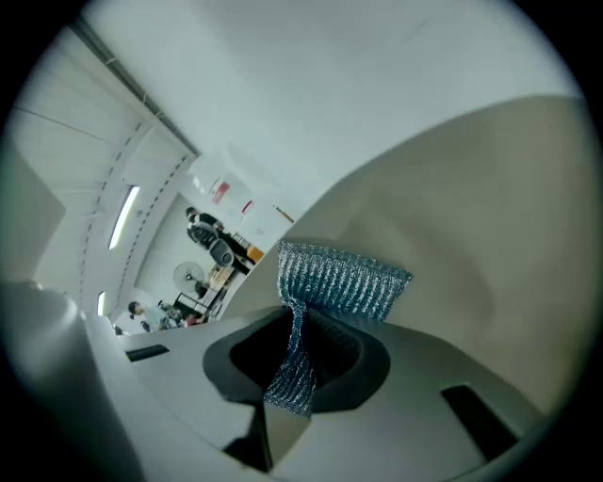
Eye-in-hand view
The distance separating the spot at pixel (209, 287) and the scrubber located at (341, 281) is roughly 440.8 cm.
Seen from the camera, of the spot at pixel (209, 287) and the scrubber located at (341, 281) the further one is the spot at pixel (209, 287).
From the viewpoint, the spot at pixel (177, 187) is farther than the spot at pixel (296, 271) by approximately 261.7 cm.
The Euclidean distance from the spot at pixel (218, 161) to the spot at pixel (296, 271) measures 106.7 cm.
Comparing how far the spot at pixel (213, 194) and the spot at pixel (350, 266) are from the camera, the nearer is the spot at pixel (350, 266).
Along the camera's viewing axis, the spot at pixel (218, 161) is 82.5 cm out.
Seen from the camera, the spot at pixel (185, 238) lies at a depth of 313.2 cm.
